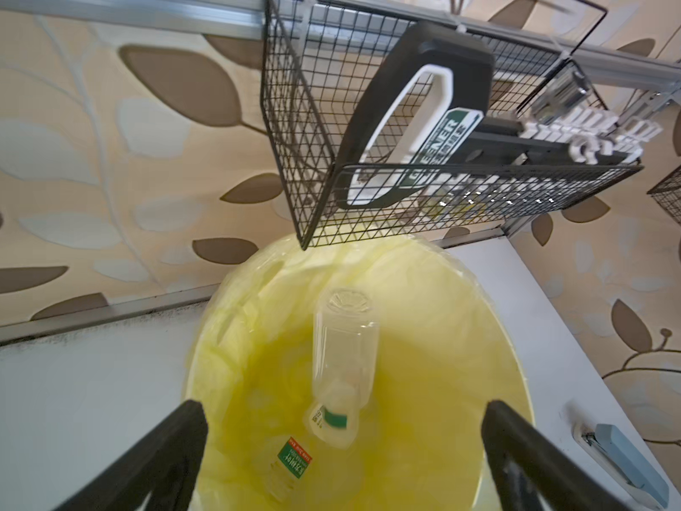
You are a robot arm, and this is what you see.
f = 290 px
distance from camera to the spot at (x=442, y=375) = 32.4 centimetres.
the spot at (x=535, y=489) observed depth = 7.0 centimetres.
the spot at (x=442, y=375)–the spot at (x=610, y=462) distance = 46.7 centimetres.
